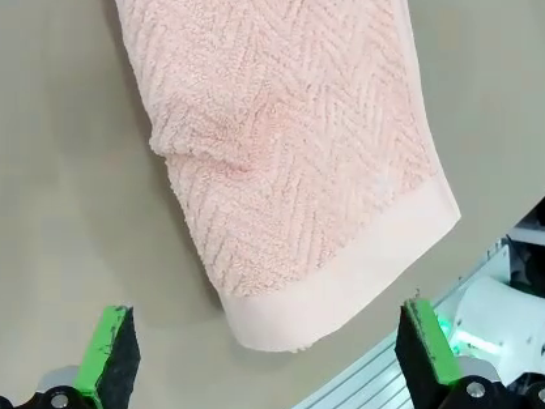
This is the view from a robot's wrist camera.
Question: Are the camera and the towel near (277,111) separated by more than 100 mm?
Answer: Yes.

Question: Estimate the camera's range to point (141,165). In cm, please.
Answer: 26.5 cm.

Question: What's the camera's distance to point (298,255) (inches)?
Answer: It's about 9.9 in away.

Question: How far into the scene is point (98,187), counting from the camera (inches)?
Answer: Close to 9.9 in.

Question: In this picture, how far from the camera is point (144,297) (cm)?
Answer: About 27.4 cm.

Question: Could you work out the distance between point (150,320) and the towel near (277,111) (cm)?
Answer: I get 14.6 cm.

